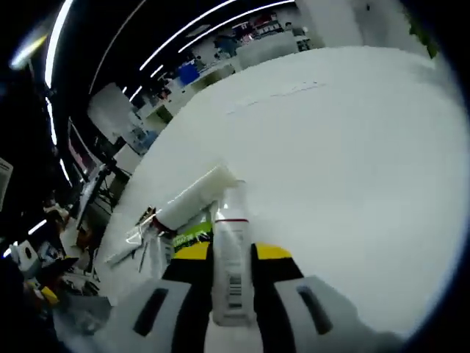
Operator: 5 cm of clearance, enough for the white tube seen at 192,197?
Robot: yes
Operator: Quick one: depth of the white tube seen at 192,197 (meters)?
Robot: 0.196 m
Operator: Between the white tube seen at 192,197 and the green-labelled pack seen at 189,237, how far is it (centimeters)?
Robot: 5.5 cm
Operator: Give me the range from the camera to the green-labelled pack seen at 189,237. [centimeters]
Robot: 19.0 cm
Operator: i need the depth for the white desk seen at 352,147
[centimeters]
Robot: 14.9 cm
